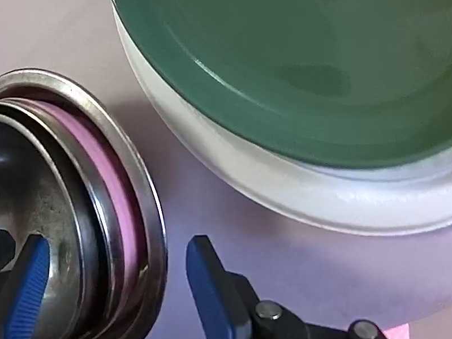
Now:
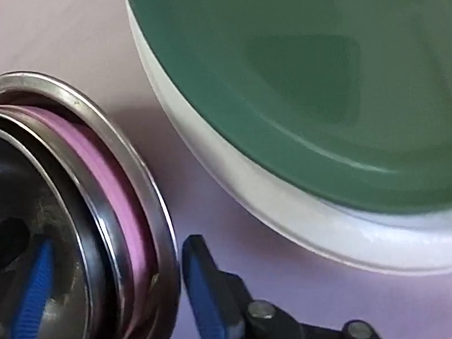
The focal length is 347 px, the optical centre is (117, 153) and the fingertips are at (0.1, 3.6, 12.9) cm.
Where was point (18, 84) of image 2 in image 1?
[22, 80]
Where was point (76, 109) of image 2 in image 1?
[76, 102]
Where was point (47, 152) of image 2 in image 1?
[50, 137]
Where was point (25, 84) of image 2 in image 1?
[28, 80]
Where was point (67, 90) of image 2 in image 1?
[68, 84]
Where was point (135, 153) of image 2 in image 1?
[131, 143]
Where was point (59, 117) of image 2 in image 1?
[61, 109]
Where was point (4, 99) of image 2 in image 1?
[8, 93]
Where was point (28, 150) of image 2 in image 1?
[32, 135]
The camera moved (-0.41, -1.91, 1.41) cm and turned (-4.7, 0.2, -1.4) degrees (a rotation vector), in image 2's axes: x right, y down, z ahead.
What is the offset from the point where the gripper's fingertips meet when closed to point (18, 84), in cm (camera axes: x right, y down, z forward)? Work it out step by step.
Match in image 1: (22, 80)
Lens distortion: small
With the camera's turn undone = (22, 80) rotated by (4.7, -0.2, 1.4) degrees = (21, 47)
Disparity in y = 47 - 84 = -37 px
Pixels from centre = 47 - 153 = -106 px
Depth = (focal length · move down - pixels from centre · move ahead) / disparity = (347 · (-1.91) - (-106) · 1.41) / (-37) = (-662.77 - (-149.46)) / (-37) = -513.31 / (-37) = 13.9 cm
Right of the camera ≈ -4.1 cm
Down from the camera ≈ -2.9 cm
Offset = (right, down, depth) - fingertips = (-4.1, -2.9, 13.9) - (0.1, 3.6, 12.9) = (-4.2, -6.5, 1.0) cm
Would the fingertips close on that exact spot? no
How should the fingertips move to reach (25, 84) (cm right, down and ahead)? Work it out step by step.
Match in image 1: (28, 80)
Lens distortion: small
With the camera's turn undone = (28, 80) rotated by (4.7, -0.2, 1.4) degrees = (27, 47)
Disparity in y = 47 - 84 = -37 px
Pixels from centre = 47 - 153 = -106 px
Depth = (focal length · move down - pixels from centre · move ahead) / disparity = (347 · (-1.91) - (-106) · 1.41) / (-37) = (-662.77 - (-149.46)) / (-37) = -513.31 / (-37) = 13.9 cm
Right of the camera ≈ -3.9 cm
Down from the camera ≈ -2.8 cm
Offset = (right, down, depth) - fingertips = (-3.9, -2.8, 13.9) - (0.1, 3.6, 12.9) = (-4.0, -6.4, 1.0) cm
Would the fingertips close on that exact spot? no
